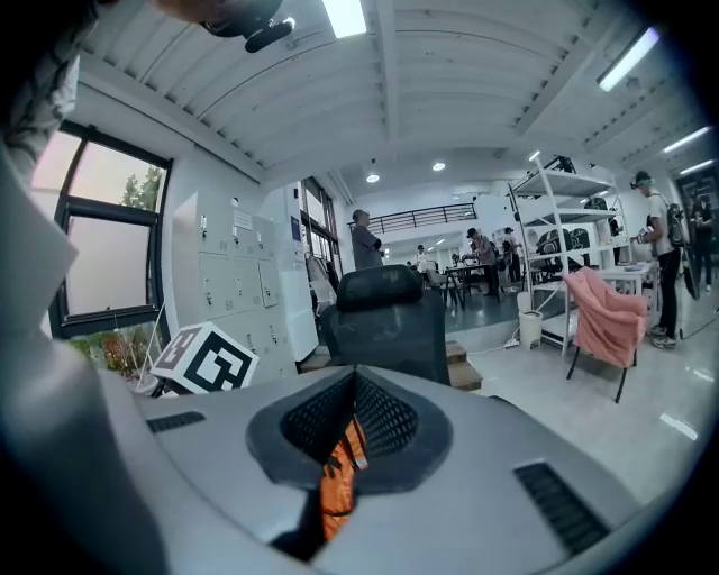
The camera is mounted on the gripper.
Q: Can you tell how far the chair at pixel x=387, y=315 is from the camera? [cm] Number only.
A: 69
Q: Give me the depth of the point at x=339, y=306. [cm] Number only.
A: 70
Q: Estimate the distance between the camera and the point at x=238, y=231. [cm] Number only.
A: 121
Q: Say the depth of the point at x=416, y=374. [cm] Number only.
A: 59
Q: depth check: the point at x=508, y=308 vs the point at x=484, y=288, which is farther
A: point at x=484, y=288
